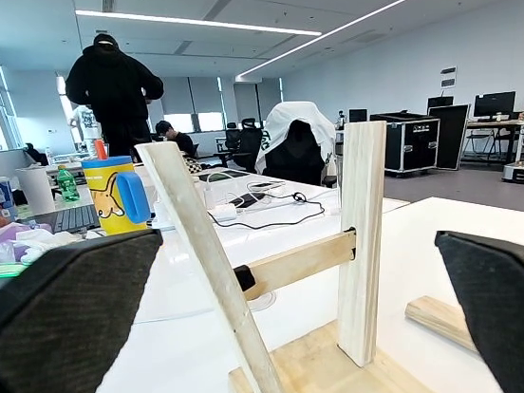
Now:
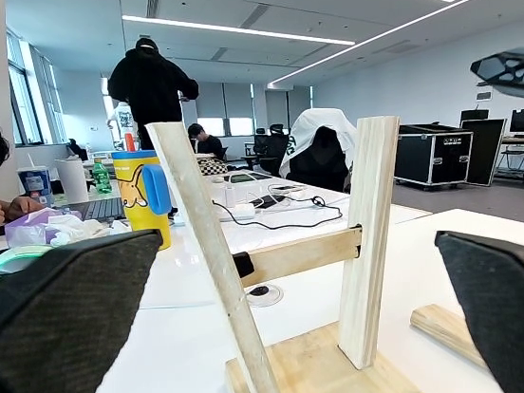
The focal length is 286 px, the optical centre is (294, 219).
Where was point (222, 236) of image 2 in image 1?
[223, 253]
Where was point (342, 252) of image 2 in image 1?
[338, 256]
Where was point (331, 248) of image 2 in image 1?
[328, 253]
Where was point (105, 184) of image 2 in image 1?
[72, 191]
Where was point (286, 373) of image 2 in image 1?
[291, 378]
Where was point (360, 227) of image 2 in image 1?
[354, 230]
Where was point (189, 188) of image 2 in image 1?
[187, 209]
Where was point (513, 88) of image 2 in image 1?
moved
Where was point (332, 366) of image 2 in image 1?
[335, 367]
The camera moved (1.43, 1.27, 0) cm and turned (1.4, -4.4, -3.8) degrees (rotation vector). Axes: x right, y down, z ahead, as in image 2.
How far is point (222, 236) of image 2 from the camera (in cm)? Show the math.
In image 1: (223, 253)
Lens distortion: small
Corrected for the turn = (223, 253) rotated by (-1.4, 4.4, 3.8) degrees = (243, 255)
Shift in x = 243 - 222 = 21 px
Pixels from centre = 243 - 294 = -51 px
Depth = (focal length * move right - pixels from centre * move ahead) / shift = (286 * 1.43 - (-51) * 0) / 21 = (408.98 - 0) / 21 = 408.98 / 21 = 19.5 cm
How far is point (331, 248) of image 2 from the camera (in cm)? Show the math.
In image 1: (328, 253)
Lens distortion: small
Corrected for the turn = (328, 253) rotated by (-1.4, 4.4, 3.8) degrees = (348, 264)
Shift in x = 348 - 331 = 17 px
Pixels from centre = 348 - 294 = 54 px
Depth = (focal length * move right - pixels from centre * move ahead) / shift = (286 * 1.43 - 54 * 0) / 17 = (408.98 - 0) / 17 = 408.98 / 17 = 24.1 cm
